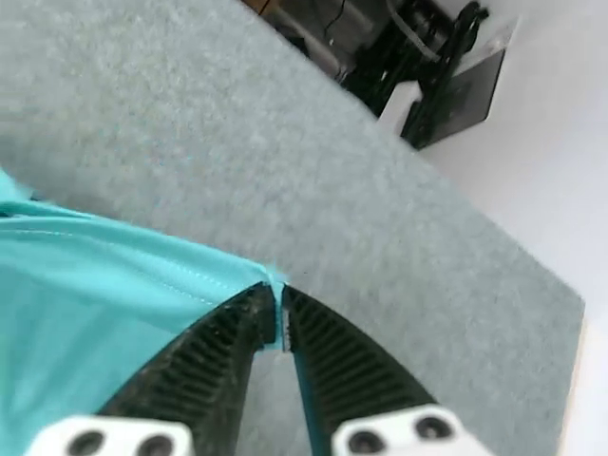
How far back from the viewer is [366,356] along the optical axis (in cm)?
9.8

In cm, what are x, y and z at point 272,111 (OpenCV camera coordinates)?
(-2.4, -10.2, 40.1)

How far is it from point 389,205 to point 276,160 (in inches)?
4.97

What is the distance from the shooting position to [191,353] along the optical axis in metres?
0.10

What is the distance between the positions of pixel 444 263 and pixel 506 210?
0.35 m

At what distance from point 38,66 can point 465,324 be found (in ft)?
1.48

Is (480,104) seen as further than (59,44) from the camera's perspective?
Yes

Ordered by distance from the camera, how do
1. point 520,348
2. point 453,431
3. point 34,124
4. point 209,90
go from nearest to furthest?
point 453,431
point 34,124
point 209,90
point 520,348

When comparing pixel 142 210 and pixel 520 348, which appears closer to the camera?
pixel 142 210

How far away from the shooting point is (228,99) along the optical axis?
1.260 feet

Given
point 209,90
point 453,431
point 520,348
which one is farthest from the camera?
point 520,348

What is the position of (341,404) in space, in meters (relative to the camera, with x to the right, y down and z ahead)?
(0.008, 0.036, 0.085)

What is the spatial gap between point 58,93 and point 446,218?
379 millimetres

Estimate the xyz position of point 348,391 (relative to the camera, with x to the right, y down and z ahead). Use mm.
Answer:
(10, 35, 88)

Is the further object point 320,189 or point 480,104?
point 480,104

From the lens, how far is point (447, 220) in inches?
18.35

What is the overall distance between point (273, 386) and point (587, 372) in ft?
1.32

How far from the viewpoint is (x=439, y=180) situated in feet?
1.55

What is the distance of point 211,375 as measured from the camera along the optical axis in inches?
3.65

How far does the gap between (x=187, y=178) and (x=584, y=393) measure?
20.02 inches

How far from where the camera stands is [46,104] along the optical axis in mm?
324

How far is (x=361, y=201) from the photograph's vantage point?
0.42 m

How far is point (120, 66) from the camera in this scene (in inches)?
13.87
